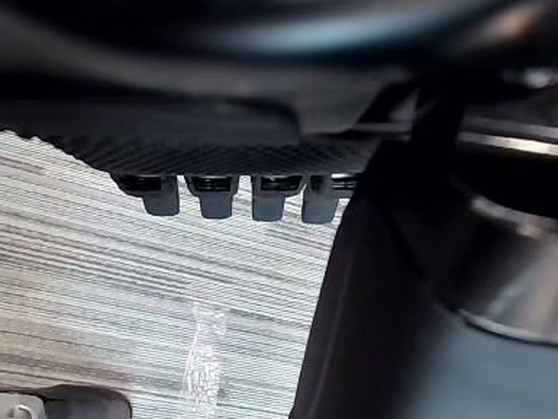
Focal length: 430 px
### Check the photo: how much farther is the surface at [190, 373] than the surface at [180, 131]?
46.1 centimetres

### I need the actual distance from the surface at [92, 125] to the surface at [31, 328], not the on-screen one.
50.5 centimetres

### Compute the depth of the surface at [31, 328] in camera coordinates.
46.7 centimetres

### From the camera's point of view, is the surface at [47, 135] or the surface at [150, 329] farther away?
the surface at [150, 329]

